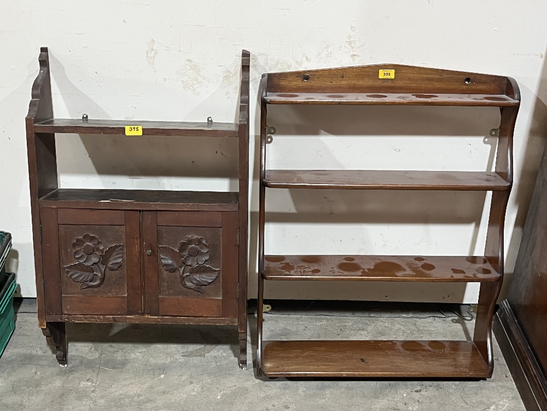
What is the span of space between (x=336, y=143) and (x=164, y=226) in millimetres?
923

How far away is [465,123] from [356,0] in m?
0.78

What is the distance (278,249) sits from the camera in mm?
2928

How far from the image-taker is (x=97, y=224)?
2.39m

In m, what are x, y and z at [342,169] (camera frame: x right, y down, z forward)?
(0.34, -0.18, 2.76)

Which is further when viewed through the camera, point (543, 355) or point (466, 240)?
point (466, 240)

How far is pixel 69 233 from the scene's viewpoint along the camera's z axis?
2398mm

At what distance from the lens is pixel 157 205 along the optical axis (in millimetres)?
2352

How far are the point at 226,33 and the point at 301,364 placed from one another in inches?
60.8

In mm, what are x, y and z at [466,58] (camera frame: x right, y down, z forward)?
(888, -675, 2578)

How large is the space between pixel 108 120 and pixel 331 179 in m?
1.07

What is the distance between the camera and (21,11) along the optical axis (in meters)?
2.52

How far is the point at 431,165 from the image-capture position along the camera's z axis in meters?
2.76

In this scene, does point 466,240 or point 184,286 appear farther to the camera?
point 466,240

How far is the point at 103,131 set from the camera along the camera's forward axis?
2.29 metres

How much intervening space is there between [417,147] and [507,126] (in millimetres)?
415

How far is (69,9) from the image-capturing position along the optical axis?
251 cm

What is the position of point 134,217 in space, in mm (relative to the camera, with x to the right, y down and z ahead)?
(-590, 50, 2377)

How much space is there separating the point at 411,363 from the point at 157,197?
4.56 feet

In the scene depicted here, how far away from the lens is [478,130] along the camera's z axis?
2.71 metres
